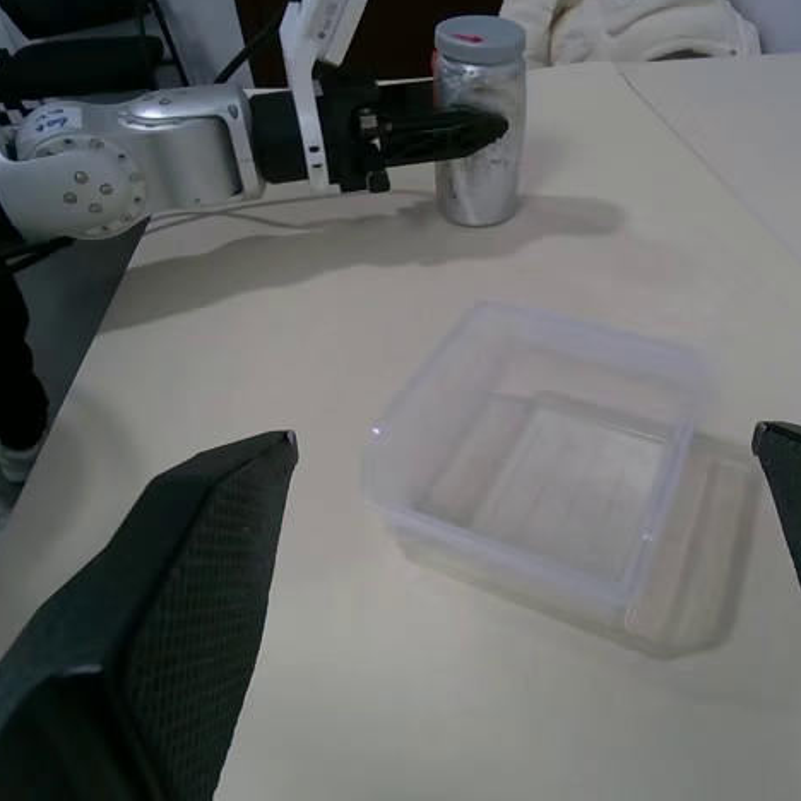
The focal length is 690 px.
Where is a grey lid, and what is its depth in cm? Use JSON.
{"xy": [478, 40], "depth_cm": 37.8}
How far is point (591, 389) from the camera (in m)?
0.330
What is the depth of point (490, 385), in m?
0.336
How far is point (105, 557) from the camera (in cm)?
6.5
